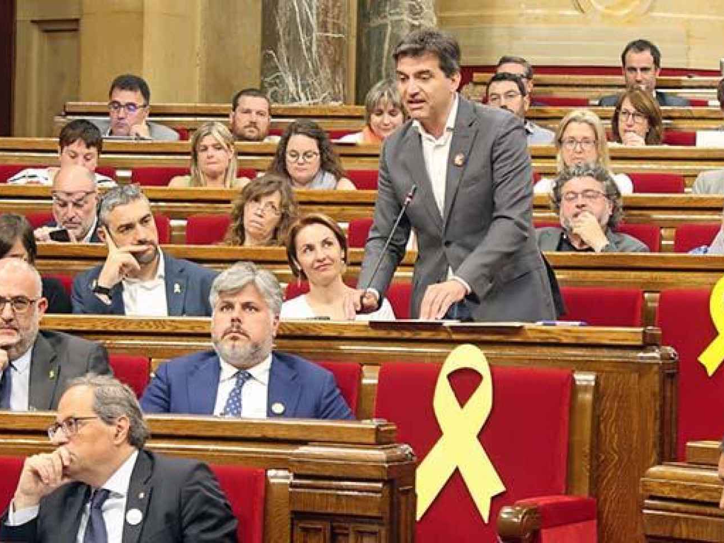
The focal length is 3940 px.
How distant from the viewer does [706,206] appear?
13.9 m

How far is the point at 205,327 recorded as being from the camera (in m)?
9.86

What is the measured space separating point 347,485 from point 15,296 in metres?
2.51

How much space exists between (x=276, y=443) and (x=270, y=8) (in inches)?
604

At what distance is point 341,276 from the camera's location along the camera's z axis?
37.0 ft

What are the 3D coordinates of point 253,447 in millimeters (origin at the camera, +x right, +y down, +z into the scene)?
(-208, 338, 7581)

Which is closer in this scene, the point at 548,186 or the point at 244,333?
the point at 244,333

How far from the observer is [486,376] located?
8509mm

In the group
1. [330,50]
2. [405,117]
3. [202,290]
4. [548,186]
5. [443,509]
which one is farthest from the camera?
[330,50]

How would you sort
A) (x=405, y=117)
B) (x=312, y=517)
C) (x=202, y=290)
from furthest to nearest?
(x=405, y=117)
(x=202, y=290)
(x=312, y=517)

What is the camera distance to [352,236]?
45.3ft

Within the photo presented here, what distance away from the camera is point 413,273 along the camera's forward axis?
418 inches

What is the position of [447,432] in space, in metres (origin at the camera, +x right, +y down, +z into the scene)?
(0.19, 0.35, 8.59)

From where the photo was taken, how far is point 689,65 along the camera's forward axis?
25.5 m

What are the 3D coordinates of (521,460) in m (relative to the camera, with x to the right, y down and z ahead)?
(0.34, 0.41, 8.48)

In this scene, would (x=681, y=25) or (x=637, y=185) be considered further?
(x=681, y=25)

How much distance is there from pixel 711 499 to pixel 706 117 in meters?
12.2

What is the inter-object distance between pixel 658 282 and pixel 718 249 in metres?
1.01

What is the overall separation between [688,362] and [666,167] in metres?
5.61

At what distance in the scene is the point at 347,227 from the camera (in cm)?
1417

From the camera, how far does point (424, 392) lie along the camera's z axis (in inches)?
344

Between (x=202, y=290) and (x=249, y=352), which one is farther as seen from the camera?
(x=202, y=290)

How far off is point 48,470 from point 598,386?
173 cm
